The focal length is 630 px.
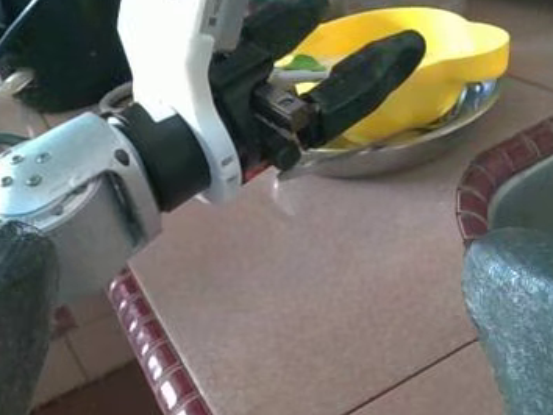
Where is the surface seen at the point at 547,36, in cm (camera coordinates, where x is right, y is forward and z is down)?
(19.6, 47.9, -12.5)

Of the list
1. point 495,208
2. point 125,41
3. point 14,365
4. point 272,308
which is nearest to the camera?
point 14,365

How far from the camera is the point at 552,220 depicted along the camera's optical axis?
40.1cm

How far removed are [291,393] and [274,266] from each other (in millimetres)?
83

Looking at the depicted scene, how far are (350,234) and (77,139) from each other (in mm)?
158

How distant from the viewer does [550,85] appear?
0.42 metres

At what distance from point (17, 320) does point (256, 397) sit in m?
0.20

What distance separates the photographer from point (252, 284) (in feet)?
1.05

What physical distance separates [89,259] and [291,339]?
103 mm

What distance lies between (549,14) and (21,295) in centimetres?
51.3

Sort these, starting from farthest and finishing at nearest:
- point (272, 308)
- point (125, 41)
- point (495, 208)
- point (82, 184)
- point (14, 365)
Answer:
1. point (495, 208)
2. point (272, 308)
3. point (125, 41)
4. point (82, 184)
5. point (14, 365)

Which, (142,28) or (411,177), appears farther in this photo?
(411,177)

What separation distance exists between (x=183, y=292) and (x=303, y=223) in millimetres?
78

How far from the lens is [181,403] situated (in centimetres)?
26.9

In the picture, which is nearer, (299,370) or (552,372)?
(552,372)

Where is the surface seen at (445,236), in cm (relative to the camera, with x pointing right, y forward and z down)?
(8.4, 32.4, 1.4)

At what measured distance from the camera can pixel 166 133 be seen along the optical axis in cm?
24.9

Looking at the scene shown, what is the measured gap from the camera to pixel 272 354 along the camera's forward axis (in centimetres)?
28.0

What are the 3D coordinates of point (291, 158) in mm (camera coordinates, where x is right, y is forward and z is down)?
(6, 269, -21)

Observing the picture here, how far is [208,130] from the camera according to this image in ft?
0.81

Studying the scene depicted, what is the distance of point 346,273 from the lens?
31.5 cm

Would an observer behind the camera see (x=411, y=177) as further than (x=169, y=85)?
Yes

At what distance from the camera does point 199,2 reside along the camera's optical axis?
0.22 meters
